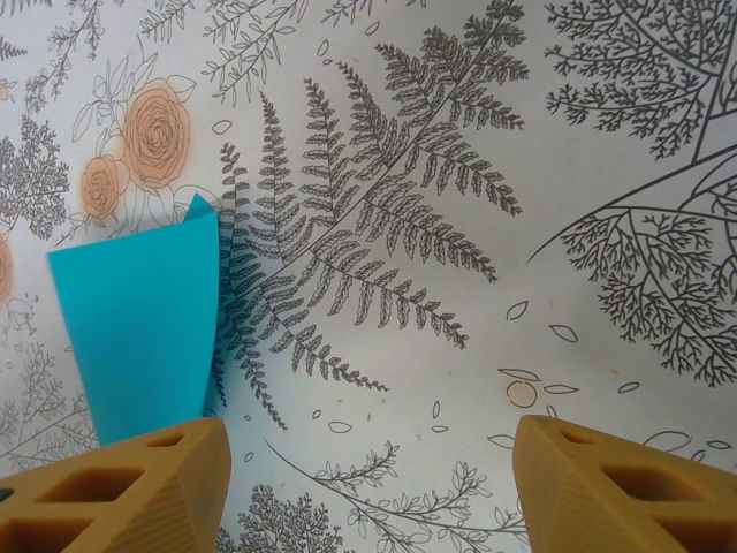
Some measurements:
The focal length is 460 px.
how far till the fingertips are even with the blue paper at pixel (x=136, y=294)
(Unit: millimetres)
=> 78
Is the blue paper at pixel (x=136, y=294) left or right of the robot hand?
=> left
